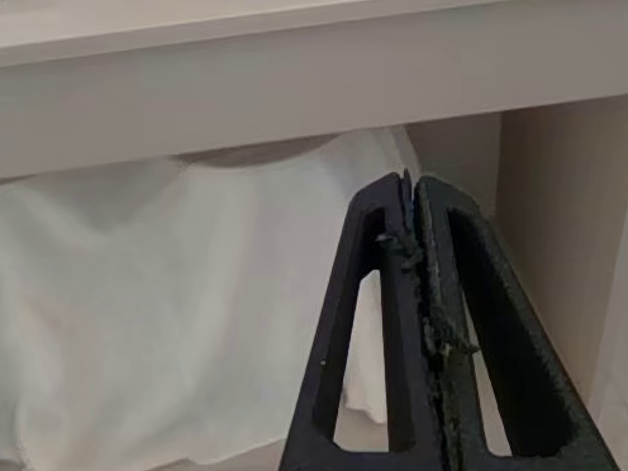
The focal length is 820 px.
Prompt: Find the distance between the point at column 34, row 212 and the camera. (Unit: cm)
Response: Somewhere near 74.9 centimeters.

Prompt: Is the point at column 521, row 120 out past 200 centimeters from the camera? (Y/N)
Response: N.

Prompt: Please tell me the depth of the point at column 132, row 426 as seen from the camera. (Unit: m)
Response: The camera is 0.843 meters from the point at column 132, row 426.

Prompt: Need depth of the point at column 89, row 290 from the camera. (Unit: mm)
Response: The depth is 792 millimeters.

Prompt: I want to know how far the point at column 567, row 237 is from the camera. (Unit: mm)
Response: It's about 845 millimeters away.

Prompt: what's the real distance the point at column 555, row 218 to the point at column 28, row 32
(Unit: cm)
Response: roughly 56.3 centimeters

